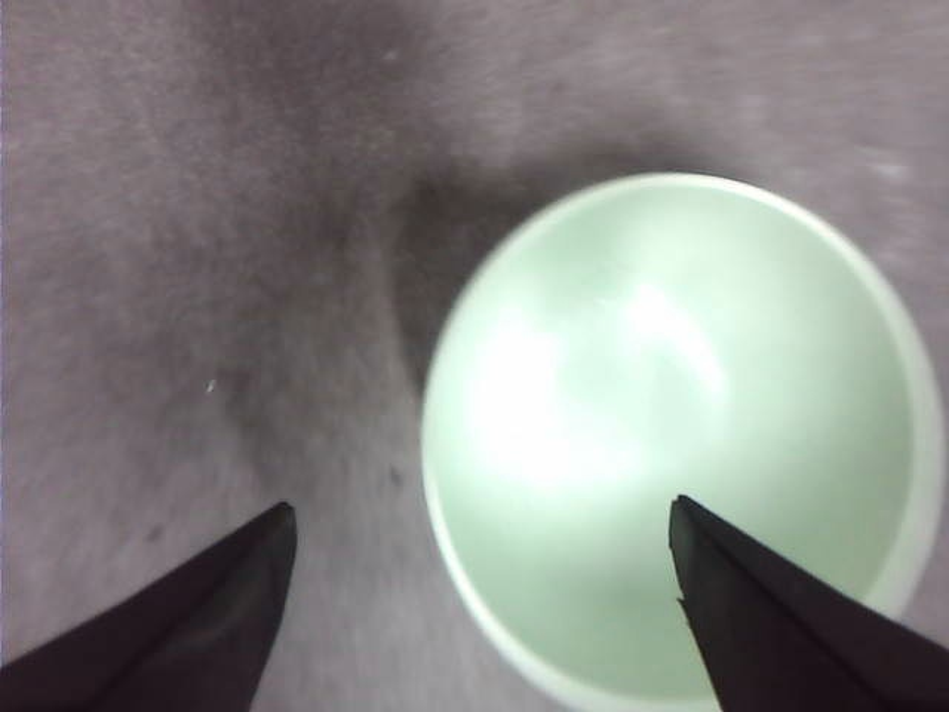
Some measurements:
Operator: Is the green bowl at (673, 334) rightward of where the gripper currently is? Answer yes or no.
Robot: Yes.
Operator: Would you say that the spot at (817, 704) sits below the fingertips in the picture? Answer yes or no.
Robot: Yes.
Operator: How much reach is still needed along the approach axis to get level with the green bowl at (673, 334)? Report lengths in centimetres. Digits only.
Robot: 10.3
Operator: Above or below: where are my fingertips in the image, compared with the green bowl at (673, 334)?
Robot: Below.
